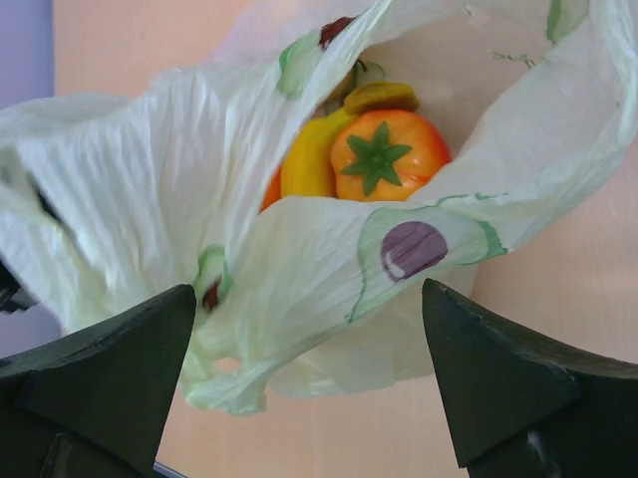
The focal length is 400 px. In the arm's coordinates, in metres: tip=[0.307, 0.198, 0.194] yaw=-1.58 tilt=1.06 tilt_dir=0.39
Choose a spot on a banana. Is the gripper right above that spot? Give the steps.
Banana: at (307, 159)
Where the gripper would land: (315, 291)
Gap right in the image ≈ -0.068 m
Gap up in the image ≈ 0.082 m
Image right, in the arm's axes = (cos(yaw), sin(yaw)) = (cos(-1.58), sin(-1.58)) = (-0.009, -1.000)
Image up, in the arm's axes = (-sin(yaw), cos(yaw)) = (1.000, -0.009)
Move = gap right × image right + gap up × image up = -0.068 × (-0.009, -1.000) + 0.082 × (1.000, -0.009) = (0.083, 0.067) m
Target = tip + move = (0.307, 0.198) + (0.083, 0.067) = (0.390, 0.265) m
Length of the move = √(0.083² + 0.067²) = 0.107 m
Lined up (within 0.02 m)? 0.107 ≥ 0.02, so no
